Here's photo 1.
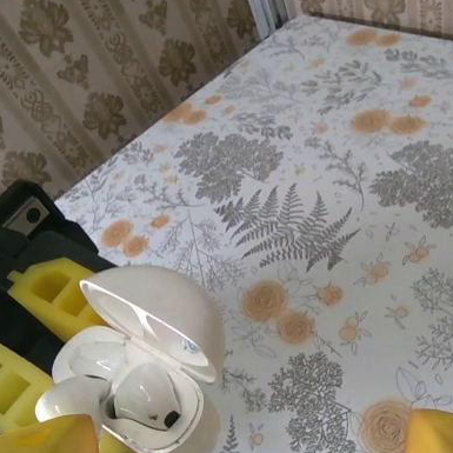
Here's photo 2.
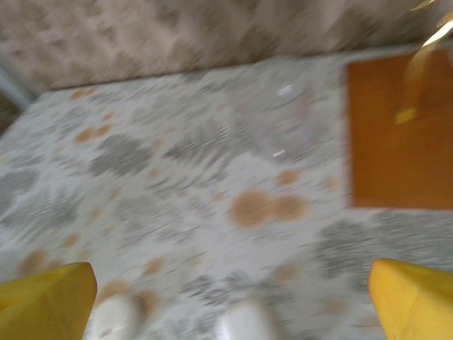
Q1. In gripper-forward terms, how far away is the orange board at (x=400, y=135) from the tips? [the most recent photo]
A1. about 194mm

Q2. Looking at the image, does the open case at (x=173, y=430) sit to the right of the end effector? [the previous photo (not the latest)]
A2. no

